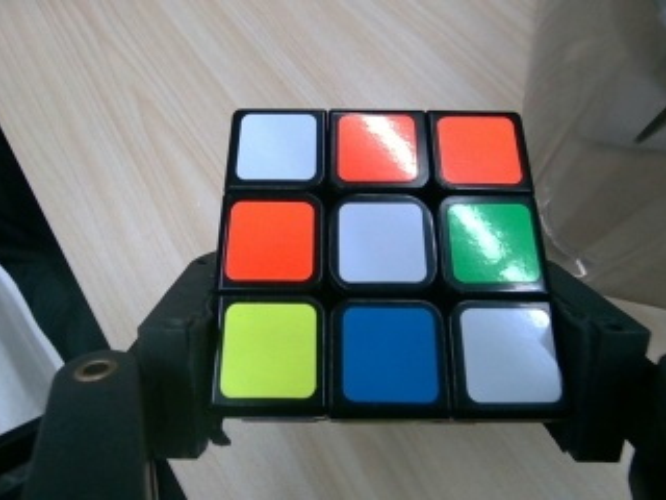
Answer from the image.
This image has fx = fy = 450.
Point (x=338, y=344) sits 7.4 cm from the camera.
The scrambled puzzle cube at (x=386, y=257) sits 8.0 cm from the camera.
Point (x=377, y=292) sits 7.8 cm from the camera.
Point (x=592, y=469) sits 16.5 cm from the camera.
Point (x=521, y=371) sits 7.3 cm from the camera.
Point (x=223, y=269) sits 7.9 cm from the camera.
